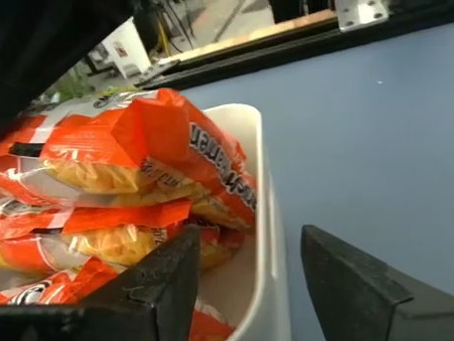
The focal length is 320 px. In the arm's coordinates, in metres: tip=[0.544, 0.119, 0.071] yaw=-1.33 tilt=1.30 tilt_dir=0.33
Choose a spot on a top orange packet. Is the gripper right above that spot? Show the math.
Top orange packet: at (130, 150)
Going straight down, the gripper lands at: (294, 337)
Gap right in the picture ≈ -0.028 m
Gap up in the picture ≈ 0.011 m
Picture right, in the arm's axes = (cos(yaw), sin(yaw)) = (cos(-1.33), sin(-1.33)) = (0.238, -0.971)
Picture up, in the arm's axes = (-sin(yaw), cos(yaw)) = (0.971, 0.238)
Move = gap right · picture right + gap up · picture up = -0.028 · (0.238, -0.971) + 0.011 · (0.971, 0.238) = (0.004, 0.030) m
Target = tip + move = (0.544, 0.119) + (0.004, 0.030) = (0.548, 0.149) m
Distance to move = √(0.004² + 0.030²) = 0.030 m
Lined up (within 0.02 m)? 0.030 ≥ 0.02, so no
